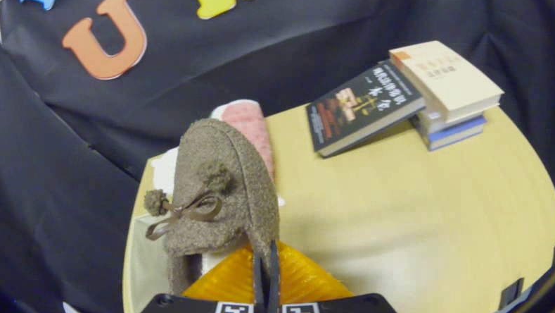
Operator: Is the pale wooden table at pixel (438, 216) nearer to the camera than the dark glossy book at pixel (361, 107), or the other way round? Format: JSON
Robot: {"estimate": "pale wooden table"}
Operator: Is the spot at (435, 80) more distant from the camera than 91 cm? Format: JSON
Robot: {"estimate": false}
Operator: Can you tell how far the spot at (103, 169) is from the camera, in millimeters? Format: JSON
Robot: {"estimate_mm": 828}
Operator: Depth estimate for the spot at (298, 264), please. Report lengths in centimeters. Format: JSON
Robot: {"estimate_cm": 11.2}
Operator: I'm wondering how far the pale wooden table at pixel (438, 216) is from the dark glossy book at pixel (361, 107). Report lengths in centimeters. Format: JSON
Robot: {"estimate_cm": 31.5}
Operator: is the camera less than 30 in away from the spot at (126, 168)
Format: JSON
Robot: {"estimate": false}
